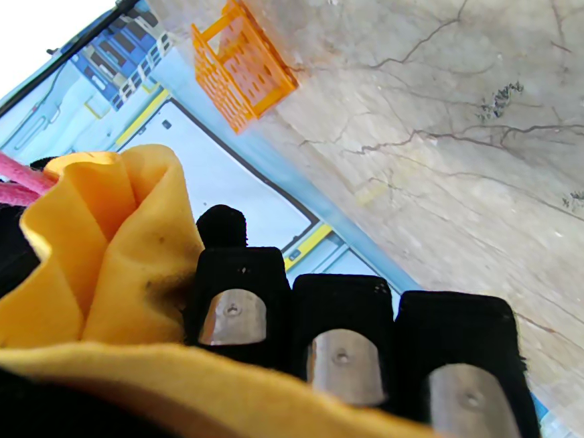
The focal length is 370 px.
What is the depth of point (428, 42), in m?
0.176
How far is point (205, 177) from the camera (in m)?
0.705
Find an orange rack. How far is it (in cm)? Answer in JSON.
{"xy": [244, 77], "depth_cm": 39.7}
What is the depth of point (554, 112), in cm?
14.5
